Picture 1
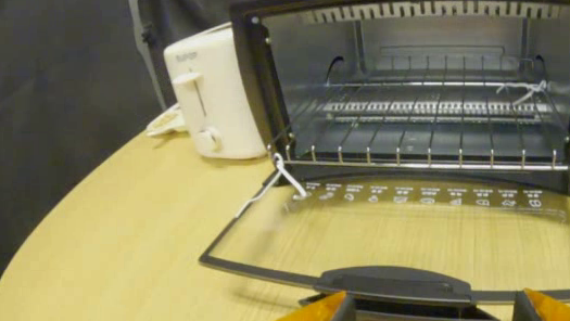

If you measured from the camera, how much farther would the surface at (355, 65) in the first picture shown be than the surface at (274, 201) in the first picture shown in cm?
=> 11.3 cm
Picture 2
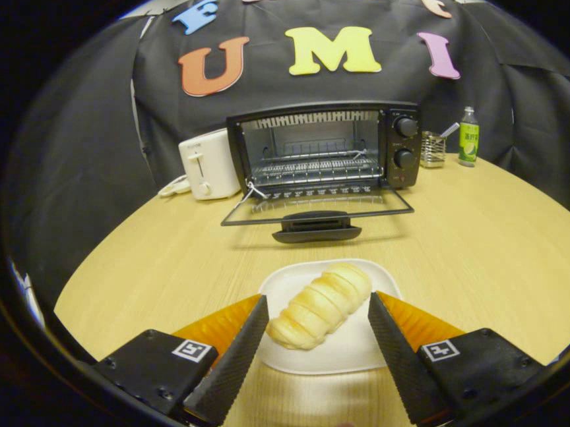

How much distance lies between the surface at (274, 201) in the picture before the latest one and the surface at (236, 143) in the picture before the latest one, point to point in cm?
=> 10.2 cm
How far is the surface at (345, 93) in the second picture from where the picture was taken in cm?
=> 62.1 cm
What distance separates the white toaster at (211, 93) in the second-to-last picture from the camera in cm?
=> 36.4 cm
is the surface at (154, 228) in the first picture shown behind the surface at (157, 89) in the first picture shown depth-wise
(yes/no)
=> no
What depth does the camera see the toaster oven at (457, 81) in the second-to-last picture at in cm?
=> 36.1 cm
